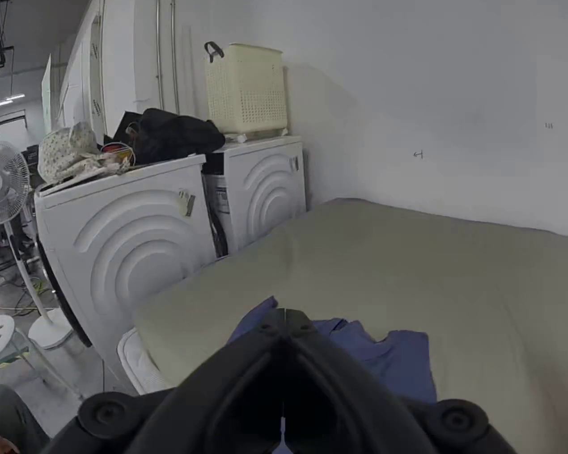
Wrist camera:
Prompt: Say whether the spot at (444, 104) is located less than 0.51 metres from the camera that shot this. Write 1 for yes and 0 for no.
Response: 0

Prompt: Say whether the spot at (232, 69) is located less than 2 metres from the camera that shot this. Write 1 for yes and 0 for no.
Response: 1

Prompt: Say whether the spot at (368, 169) is located less than 0.9 metres from the camera that shot this. Write 1 for yes and 0 for no.
Response: 0

Prompt: Say whether the spot at (375, 97) is located less than 2 metres from the camera that shot this. Write 1 for yes and 0 for no.
Response: 1

Prompt: Say whether the spot at (391, 275) is located less than 0.4 metres from the camera that shot this. Write 1 for yes and 0 for no.
Response: 0

Prompt: Say whether the spot at (332, 136) is located less than 0.59 metres from the camera that shot this. Write 1 for yes and 0 for no.
Response: 0

Prompt: The spot at (332, 136) to the spot at (375, 97), how far in m? Leave out the unit.
Response: 0.322

Prompt: Distance between the spot at (441, 209) and the spot at (232, 69) please
(Unit: m) Leave out the unit.
Response: 1.204

